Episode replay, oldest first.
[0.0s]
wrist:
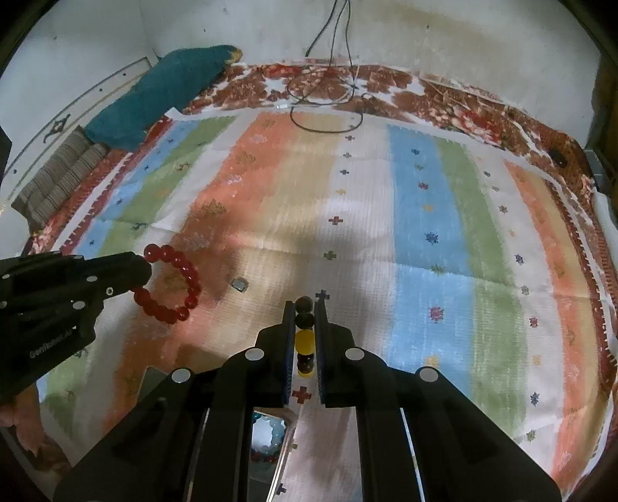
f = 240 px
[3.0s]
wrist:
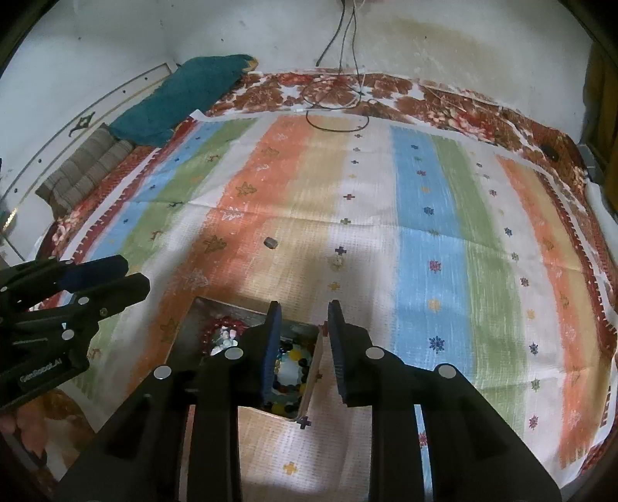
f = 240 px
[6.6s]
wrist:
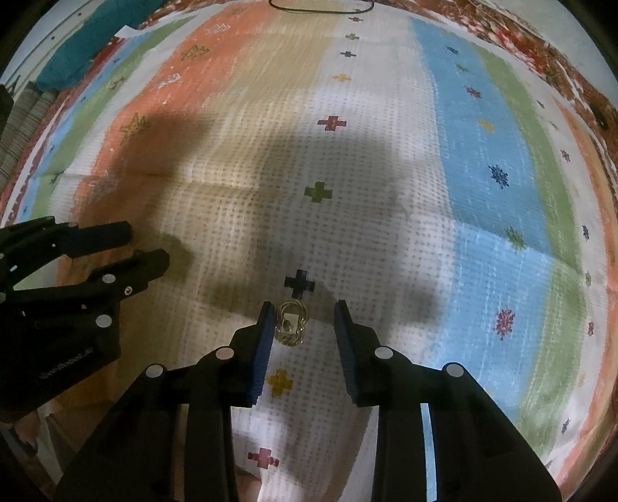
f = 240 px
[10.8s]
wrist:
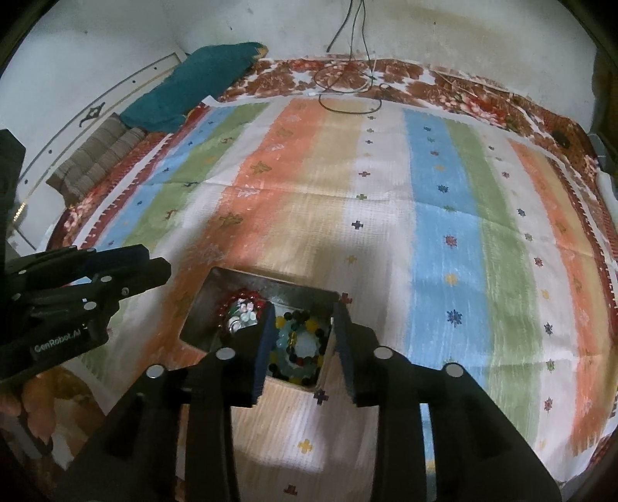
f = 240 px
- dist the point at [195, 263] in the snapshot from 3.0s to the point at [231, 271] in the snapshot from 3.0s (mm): 63
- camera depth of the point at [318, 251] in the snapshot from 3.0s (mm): 337
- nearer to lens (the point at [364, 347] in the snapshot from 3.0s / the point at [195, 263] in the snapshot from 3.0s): point at [364, 347] in the snapshot from 3.0s
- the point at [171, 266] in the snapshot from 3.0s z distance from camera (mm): 326
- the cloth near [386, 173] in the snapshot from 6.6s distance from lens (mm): 138
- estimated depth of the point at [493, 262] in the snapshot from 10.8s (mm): 271
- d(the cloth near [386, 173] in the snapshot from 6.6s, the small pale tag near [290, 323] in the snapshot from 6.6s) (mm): 106
